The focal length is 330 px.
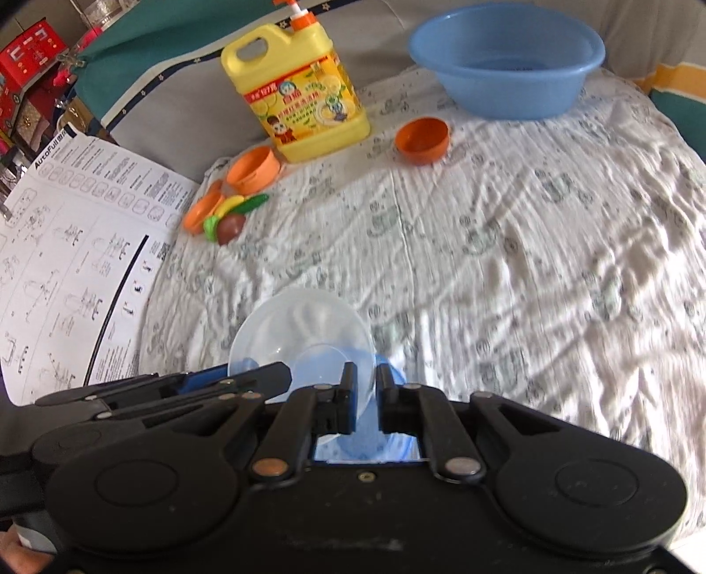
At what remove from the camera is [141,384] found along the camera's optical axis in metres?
0.152

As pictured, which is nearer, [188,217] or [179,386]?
[179,386]

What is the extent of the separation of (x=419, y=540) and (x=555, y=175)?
14.00 inches

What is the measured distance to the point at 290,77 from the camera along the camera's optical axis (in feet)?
1.196

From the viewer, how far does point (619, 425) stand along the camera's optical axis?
6.50 inches

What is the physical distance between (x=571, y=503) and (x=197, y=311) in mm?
458

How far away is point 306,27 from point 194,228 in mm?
365

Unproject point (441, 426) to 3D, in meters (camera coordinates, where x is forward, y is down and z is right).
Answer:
(0.072, 0.032, 0.018)

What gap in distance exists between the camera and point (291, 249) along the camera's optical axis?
39.0 centimetres

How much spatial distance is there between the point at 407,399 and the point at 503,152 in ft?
1.127

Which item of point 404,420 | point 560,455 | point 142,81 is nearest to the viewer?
point 560,455

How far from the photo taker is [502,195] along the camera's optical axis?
0.307m

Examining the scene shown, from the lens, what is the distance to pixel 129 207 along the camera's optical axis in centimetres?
57.0

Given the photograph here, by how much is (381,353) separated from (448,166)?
0.231m

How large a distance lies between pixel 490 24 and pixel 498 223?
38.8cm

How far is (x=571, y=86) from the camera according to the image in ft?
0.903

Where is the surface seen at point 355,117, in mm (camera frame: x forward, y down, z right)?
(428, -253, -14)

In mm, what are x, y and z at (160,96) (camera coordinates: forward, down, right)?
(517, -427, -447)

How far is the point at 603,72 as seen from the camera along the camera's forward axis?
0.342m

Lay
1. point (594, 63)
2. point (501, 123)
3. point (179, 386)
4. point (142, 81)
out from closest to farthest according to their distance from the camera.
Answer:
point (179, 386) < point (594, 63) < point (501, 123) < point (142, 81)

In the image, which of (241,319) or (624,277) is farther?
(241,319)

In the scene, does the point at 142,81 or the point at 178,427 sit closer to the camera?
the point at 178,427

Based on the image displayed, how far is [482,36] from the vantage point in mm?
396
